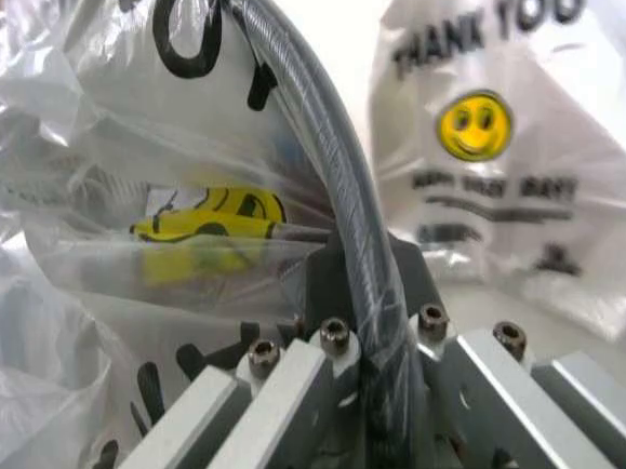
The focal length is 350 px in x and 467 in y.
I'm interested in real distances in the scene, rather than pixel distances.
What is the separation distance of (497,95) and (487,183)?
0.077 meters

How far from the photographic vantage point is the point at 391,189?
53.1 centimetres

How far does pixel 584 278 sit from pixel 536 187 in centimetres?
8.6

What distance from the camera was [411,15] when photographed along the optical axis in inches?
16.97

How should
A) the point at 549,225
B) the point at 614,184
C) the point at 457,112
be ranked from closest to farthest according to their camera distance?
the point at 614,184 < the point at 549,225 < the point at 457,112

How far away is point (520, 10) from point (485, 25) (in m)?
0.050

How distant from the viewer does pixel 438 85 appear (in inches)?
18.03

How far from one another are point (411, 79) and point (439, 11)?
2.67 inches

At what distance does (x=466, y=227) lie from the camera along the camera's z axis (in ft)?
1.574

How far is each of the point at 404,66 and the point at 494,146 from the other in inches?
5.31

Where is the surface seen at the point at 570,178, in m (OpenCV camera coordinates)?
(0.257, -0.042, 0.345)

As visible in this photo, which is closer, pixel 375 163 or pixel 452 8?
pixel 452 8

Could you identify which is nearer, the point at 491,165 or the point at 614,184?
the point at 614,184

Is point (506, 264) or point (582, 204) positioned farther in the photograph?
point (506, 264)

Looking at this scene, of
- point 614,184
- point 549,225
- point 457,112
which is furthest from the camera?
point 457,112

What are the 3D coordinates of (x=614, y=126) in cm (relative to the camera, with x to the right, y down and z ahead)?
(27.1, -7.3, 30.9)

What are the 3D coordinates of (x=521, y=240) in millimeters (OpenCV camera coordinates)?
(246, 5, 407)

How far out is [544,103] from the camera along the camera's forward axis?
0.343 meters

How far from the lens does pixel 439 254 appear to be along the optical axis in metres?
0.520

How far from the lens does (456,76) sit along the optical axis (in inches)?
17.21

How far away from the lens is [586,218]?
1.127ft

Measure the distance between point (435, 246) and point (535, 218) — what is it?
154 millimetres

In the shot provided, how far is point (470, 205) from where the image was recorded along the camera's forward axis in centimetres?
45.6
